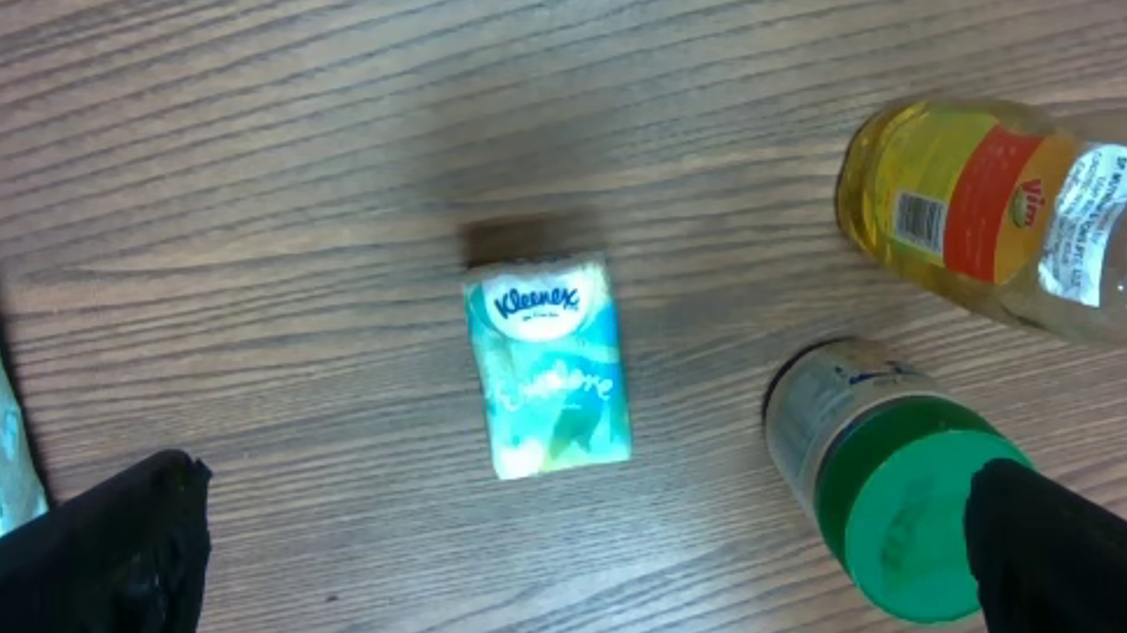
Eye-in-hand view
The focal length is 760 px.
Suppose the green-lidded jar gets towed away from the yellow bottle @ (x=1086, y=222). Which side of the green-lidded jar is at the front, right or left?
(a) left
(b) right
(a)
Moving your eyes upward from the bottom of the picture, which do you hit first: the green-lidded jar or the yellow bottle @ (x=1086, y=222)?
(a) the yellow bottle
(b) the green-lidded jar
(b)
After the wrist spins the camera 180 degrees about its viewing axis, where does the green-lidded jar appear, left or right?
(a) right
(b) left
(b)
If a laser pointer's dot moved from the teal packet @ (x=543, y=310) to the yellow bottle @ (x=1086, y=222) on a screen displaying this picture, would it travel right or left?
(a) left
(b) right
(b)
